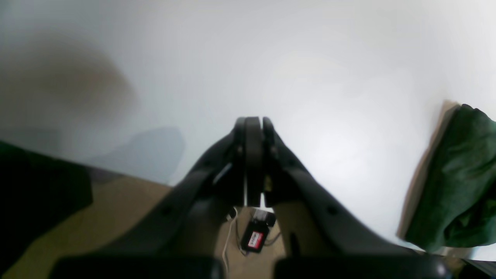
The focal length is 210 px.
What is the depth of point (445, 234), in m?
0.270
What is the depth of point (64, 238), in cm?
85.2
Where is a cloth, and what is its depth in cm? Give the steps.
Location: (453, 221)
Edge pixels: (450, 119), (450, 246)
Size in pixels = 246 − 119 = 127 px
True size ≈ 16.8 cm
Distance from the camera = focal length × true size / size in pixels = 210 × 16.8 / 127 = 27.8 cm
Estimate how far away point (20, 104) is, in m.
0.166
